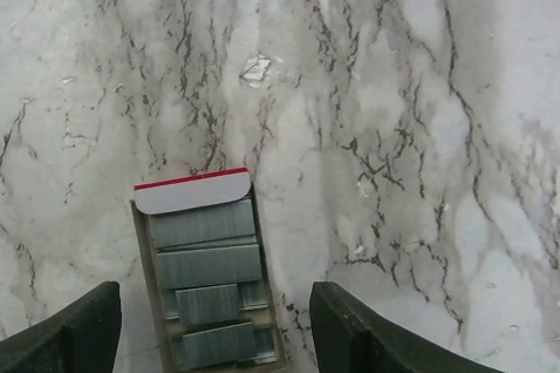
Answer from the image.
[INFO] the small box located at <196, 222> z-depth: 15.3 centimeters
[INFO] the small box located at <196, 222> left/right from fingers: Left by 0.6 centimeters
